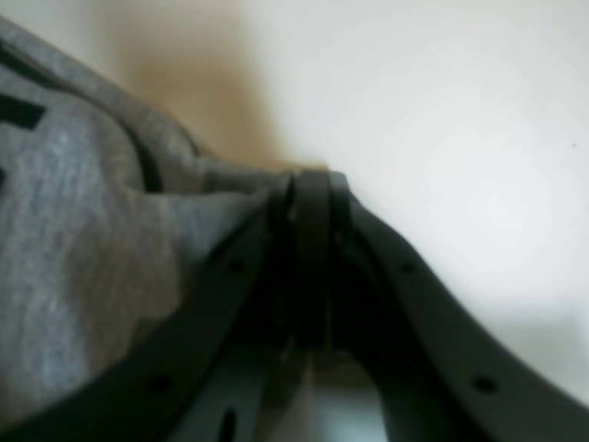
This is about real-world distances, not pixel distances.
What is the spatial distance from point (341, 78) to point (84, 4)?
70 millimetres

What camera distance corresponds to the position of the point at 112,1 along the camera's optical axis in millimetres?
113

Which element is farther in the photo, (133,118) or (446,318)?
(133,118)

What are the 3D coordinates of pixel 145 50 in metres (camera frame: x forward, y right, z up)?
(0.114, -0.039, 0.045)

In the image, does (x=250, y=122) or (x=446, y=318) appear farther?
(x=250, y=122)

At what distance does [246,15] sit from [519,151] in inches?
3.04

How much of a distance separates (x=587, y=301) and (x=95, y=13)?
0.495 feet

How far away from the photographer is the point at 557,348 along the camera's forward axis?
4.34 inches

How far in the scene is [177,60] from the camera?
11.3cm

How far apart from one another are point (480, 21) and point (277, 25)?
0.163 ft

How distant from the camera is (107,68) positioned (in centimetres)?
11.8

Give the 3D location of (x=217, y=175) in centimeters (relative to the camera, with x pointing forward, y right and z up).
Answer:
(11.3, -2.0, 1.2)

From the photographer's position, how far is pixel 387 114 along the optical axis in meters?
0.108

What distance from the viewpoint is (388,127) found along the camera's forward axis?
0.108 meters

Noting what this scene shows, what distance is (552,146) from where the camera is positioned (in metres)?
0.102

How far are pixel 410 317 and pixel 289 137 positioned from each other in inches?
2.47

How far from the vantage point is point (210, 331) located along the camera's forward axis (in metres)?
0.067

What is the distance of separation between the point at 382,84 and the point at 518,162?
40 mm

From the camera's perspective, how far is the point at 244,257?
0.084 metres

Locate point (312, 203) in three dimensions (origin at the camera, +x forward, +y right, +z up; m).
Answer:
(0.093, 0.004, 0.004)

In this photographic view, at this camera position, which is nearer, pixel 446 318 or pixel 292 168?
pixel 446 318
